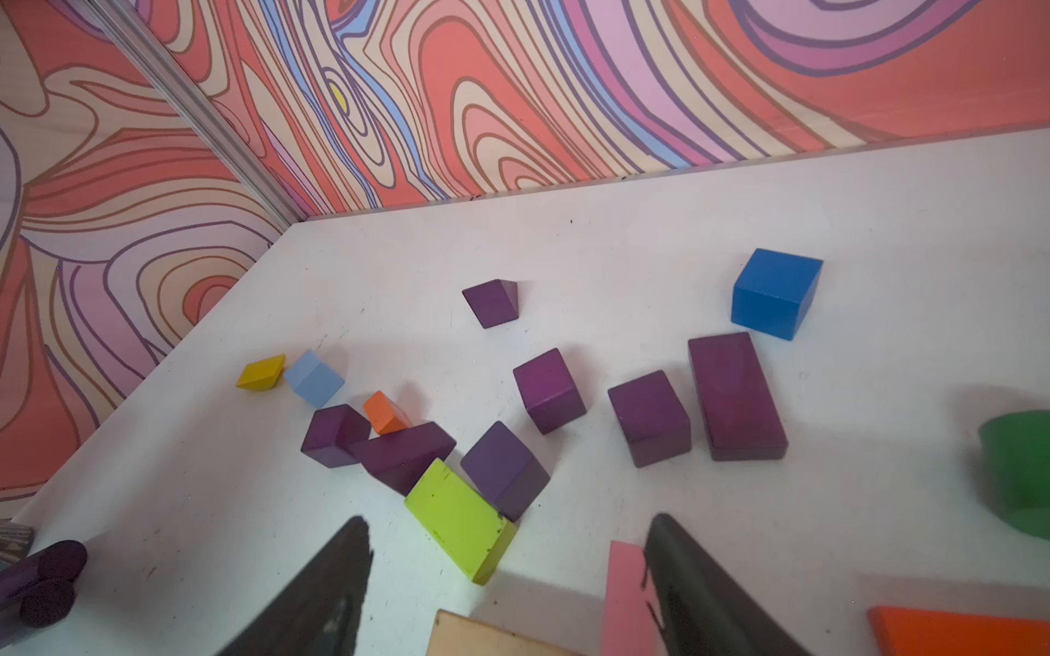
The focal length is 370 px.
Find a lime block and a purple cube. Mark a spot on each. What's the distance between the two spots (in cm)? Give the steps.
Lime block: pixel (457, 520), depth ~ 19.5 cm
Purple cube: pixel (503, 465), depth ~ 18.7 cm
Difference in the image plane ~ 3.9 cm
Depth difference = 19.5 - 18.7 = 0.8 cm
Total distance = sqrt(difference in the image plane**2 + depth difference**2) = sqrt(3.9**2 + 0.8**2) = 4.0 cm
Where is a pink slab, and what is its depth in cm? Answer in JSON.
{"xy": [622, 596], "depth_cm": 13.8}
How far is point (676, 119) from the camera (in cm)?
32.6
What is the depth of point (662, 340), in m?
0.230
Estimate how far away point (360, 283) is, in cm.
42.5
